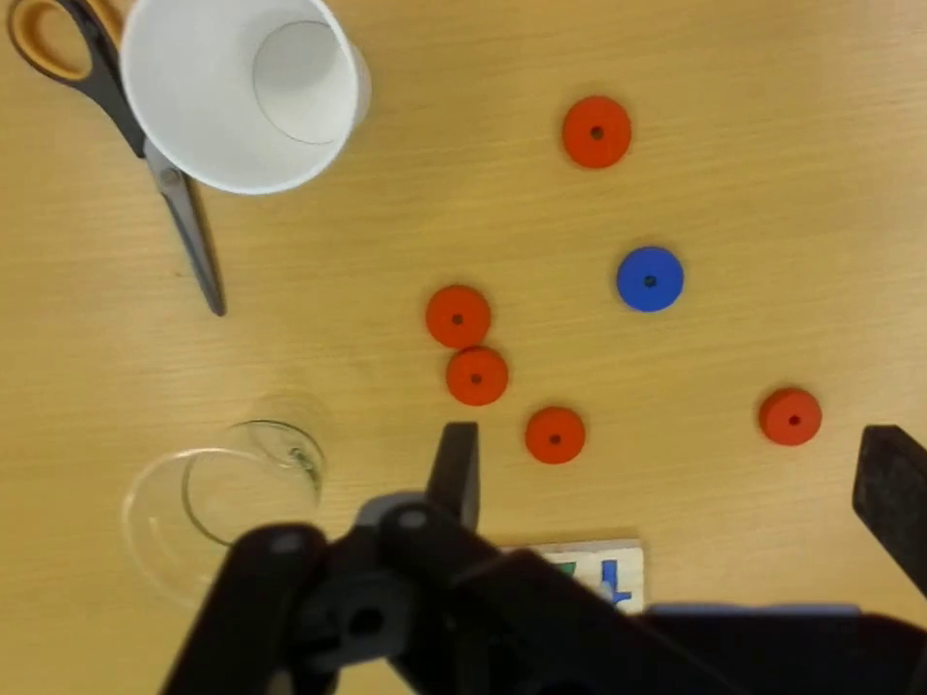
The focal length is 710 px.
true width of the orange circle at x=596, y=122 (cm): 3.6
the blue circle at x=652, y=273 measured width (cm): 3.8
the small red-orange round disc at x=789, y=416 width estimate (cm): 3.8
